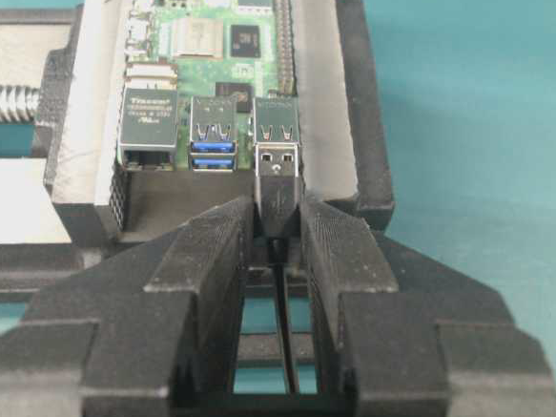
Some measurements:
[INFO] the spot at [275, 217] distance from lens: 16.9 centimeters.
[INFO] relative depth the fixed PCB seen at [217, 39] wrt the USB seen at [276, 177]: 2.9 centimeters.
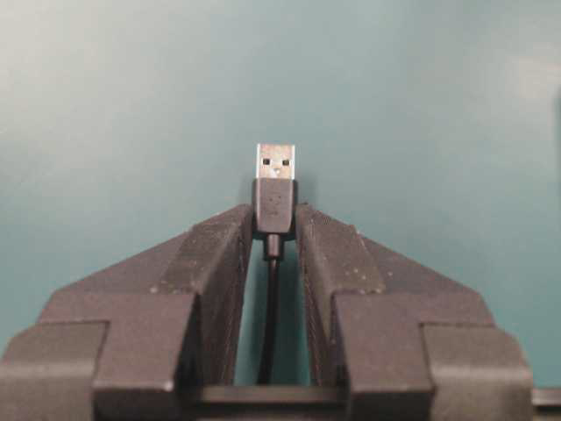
[INFO] the USB seen at [276, 163] distance from lens: 16.9 centimeters.
